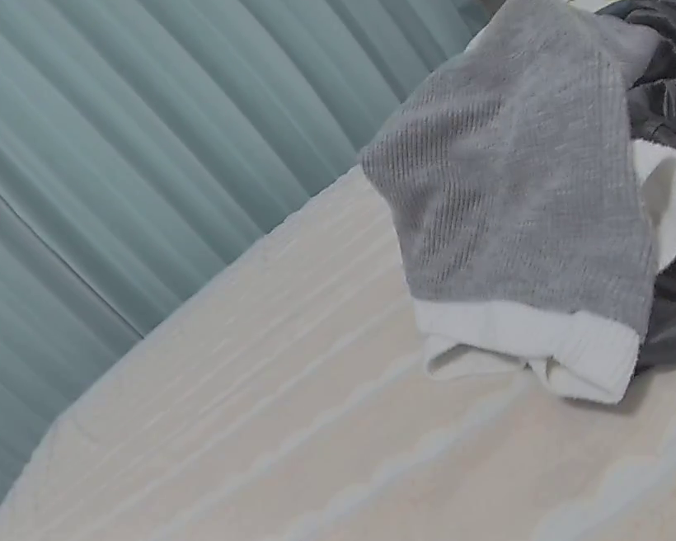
<question>How far into the scene is the spot at <126, 477>, counting from the camera? In inches, please. Round it. Answer in a sentence.</question>
<answer>The depth of the spot at <126, 477> is 16 inches.</answer>
<question>How far into the scene is the spot at <605, 279>, counting from the camera? In inches, please. Round it. Answer in a sentence.</question>
<answer>The depth of the spot at <605, 279> is 6 inches.</answer>
<question>How far into the scene is the spot at <132, 154>, counting from the camera? In inches, please. Round it. Answer in a sentence.</question>
<answer>The depth of the spot at <132, 154> is 52 inches.</answer>
